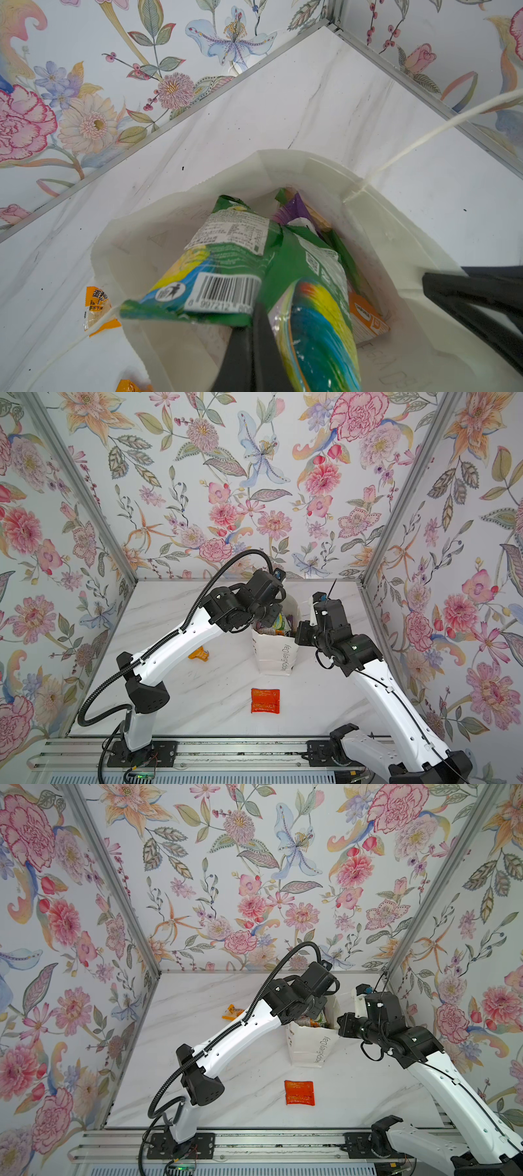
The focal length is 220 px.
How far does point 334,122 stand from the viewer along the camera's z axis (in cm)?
47.5

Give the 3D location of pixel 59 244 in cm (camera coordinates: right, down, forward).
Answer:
(-42.7, 9.6, 44.9)

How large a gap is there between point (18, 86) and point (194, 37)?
1.046 feet

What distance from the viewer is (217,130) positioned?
0.501m

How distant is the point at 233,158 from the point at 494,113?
0.525 metres

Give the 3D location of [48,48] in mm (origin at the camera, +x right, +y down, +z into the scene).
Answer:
(-341, -220, 331)

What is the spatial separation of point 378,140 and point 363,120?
0.052 metres

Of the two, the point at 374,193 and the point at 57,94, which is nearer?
the point at 374,193

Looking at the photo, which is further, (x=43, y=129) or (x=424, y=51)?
(x=424, y=51)

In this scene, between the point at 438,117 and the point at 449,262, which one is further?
the point at 438,117

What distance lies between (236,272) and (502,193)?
52.0 centimetres

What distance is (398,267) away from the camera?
0.522 feet

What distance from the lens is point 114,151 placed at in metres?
0.522

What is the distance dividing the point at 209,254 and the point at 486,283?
0.444 ft

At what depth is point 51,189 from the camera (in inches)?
19.41

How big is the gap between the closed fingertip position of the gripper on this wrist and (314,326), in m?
0.028

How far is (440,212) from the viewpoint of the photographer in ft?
1.301

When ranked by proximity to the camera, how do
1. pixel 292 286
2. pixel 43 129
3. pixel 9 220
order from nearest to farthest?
pixel 292 286
pixel 43 129
pixel 9 220

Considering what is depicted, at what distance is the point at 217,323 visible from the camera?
0.262 ft

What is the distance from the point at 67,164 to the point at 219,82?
0.401 metres

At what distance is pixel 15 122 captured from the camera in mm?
371

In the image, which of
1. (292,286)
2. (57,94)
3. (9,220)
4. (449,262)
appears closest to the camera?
(292,286)

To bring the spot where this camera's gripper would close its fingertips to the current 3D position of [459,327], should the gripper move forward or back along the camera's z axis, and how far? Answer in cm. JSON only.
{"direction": "forward", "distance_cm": 4.1}

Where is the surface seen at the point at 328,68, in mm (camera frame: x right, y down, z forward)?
(157, -284, 523)

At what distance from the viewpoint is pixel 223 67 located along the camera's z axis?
54.6 cm

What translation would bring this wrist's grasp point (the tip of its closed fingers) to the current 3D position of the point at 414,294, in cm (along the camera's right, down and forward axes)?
(10.8, 1.4, 6.0)

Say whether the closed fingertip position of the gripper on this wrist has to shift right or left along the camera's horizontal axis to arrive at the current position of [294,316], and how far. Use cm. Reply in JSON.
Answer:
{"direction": "right", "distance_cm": 1.9}
